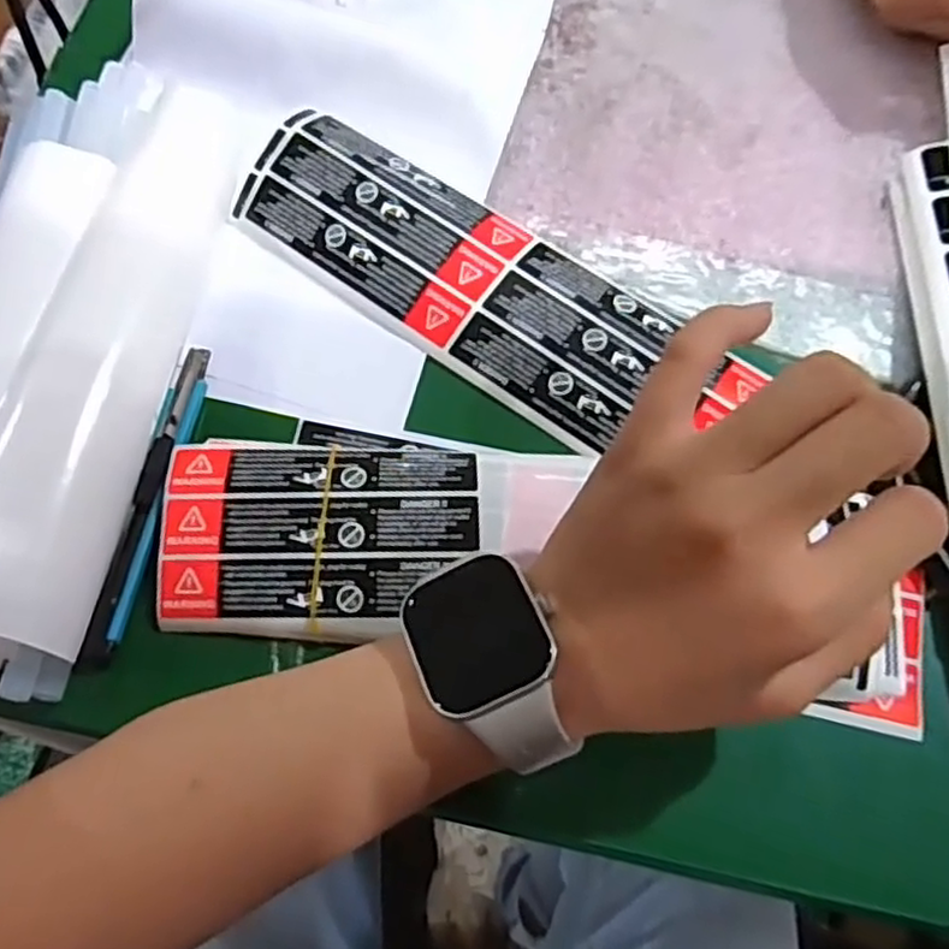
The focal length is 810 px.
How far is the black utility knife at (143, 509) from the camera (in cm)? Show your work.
Edges: (201, 349), (92, 670)
True size across the line of sight ≈ 13.6 cm
Apparent size = √((201 − 92)² + (670 − 349)²) = 339 px
Depth = focal length × true size ÷ apparent size = 810 × 13.6 ÷ 339 = 32.5 cm
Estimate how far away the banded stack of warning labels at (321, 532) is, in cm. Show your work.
Edges: (158, 540), (486, 549)
True size across the line of sight ≈ 12.5 cm
Apparent size = √((486 − 158)² + (549 − 540)²) = 328 px
Depth = focal length × true size ÷ apparent size = 810 × 12.5 ÷ 328 = 30.9 cm
